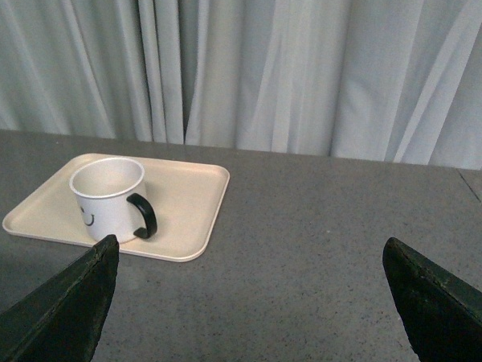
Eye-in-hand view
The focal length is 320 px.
lateral offset of the mug seen at (108, 187) from the gripper fingers in m? Return JSON. Positive means left.
Answer: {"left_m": 0.175}
Give me the depth of the mug seen at (108, 187). I need it in m. Return JSON.
Answer: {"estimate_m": 0.453}
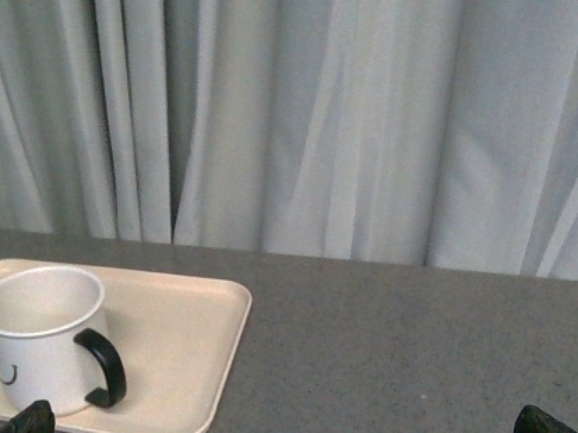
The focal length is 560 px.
lateral offset of the mug seen at (41, 316) from the gripper fingers in m? Return JSON. Count left as positive.
Answer: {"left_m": 0.171}
Give me the depth of the mug seen at (41, 316). I need it in m. Return JSON.
Answer: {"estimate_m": 0.454}
